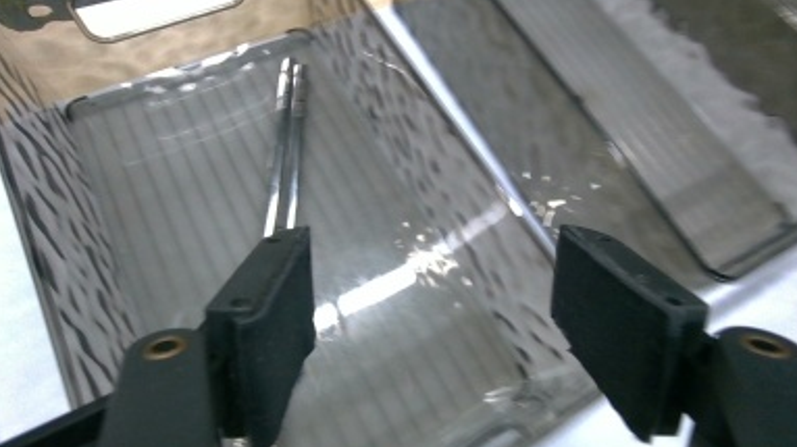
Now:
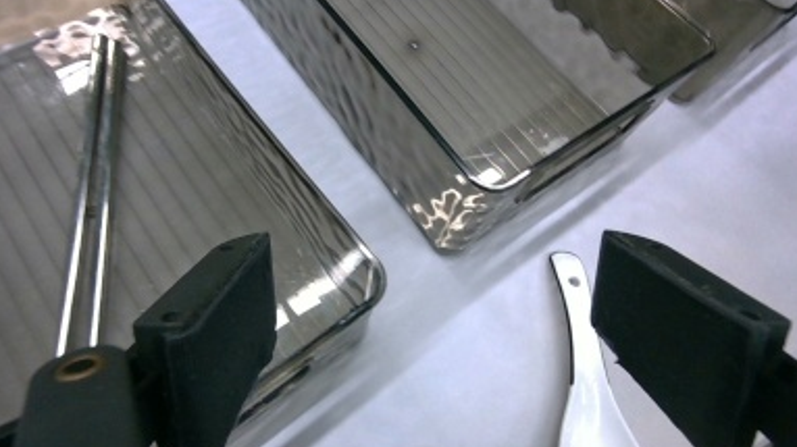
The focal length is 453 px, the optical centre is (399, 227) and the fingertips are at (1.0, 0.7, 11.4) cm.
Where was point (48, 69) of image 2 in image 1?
[237, 86]
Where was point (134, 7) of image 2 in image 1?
[315, 31]
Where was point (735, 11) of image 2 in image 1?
out of view
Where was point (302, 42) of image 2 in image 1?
[490, 92]
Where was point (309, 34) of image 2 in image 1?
[505, 87]
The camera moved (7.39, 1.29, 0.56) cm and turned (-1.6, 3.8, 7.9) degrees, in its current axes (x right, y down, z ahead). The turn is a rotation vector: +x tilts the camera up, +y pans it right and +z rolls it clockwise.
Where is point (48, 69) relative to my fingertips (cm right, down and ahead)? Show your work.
Match in image 1: (237, 86)
Lens distortion: small
Without the rotation = (237, 86) rotated by (1.6, -3.8, -7.9) degrees = (181, 95)
Parallax in x = 181 - 48 = 133 px
Pixels from centre = 181 - 399 = -218 px
Depth = (focal length * move right - pixels from centre * move ahead) / parallax = (453 * 7.39 - (-218) * 0.56) / 133 = (3347.67 - (-122.08)) / 133 = 3469.75 / 133 = 26.1 cm
Right of the camera ≈ -20.4 cm
Down from the camera ≈ -9.2 cm
Offset = (right, down, depth) - fingertips = (-20.4, -9.2, 26.1) - (1.0, 0.7, 11.4) = (-21.4, -9.9, 14.7) cm
Between the fingers? no
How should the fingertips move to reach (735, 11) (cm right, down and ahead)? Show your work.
Match in image 1: out of view, so can't triangulate
Estimated depth ≈ 24.4 cm
Right of the camera ≈ 18.3 cm
Down from the camera ≈ -11.8 cm
Offset = (right, down, depth) - fingertips = (18.3, -11.8, 24.4) - (1.0, 0.7, 11.4) = (17.3, -12.5, 13.0) cm
Between the fingers? no
